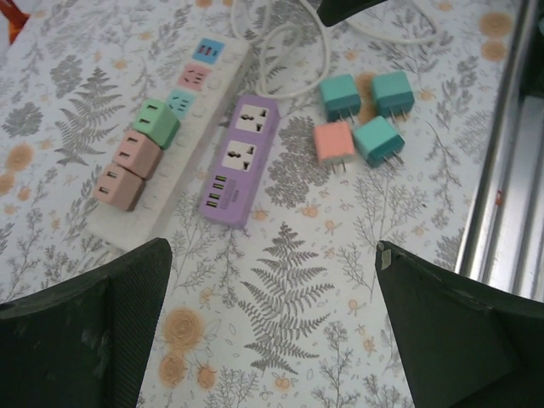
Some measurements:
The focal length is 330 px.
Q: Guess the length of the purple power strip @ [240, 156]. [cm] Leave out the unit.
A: 16.2
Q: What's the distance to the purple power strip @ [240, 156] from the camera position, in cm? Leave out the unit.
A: 38.8
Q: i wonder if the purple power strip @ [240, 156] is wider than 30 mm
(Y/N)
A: Y
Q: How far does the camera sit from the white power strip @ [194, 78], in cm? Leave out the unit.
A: 42.4
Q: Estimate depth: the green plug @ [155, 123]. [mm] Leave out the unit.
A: 360
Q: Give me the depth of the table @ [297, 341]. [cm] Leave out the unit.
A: 34.9
